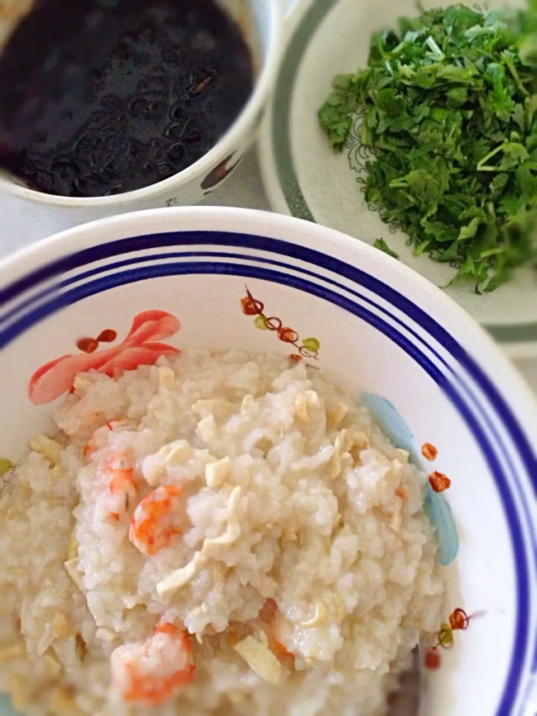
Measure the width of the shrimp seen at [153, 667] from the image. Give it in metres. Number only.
0.018
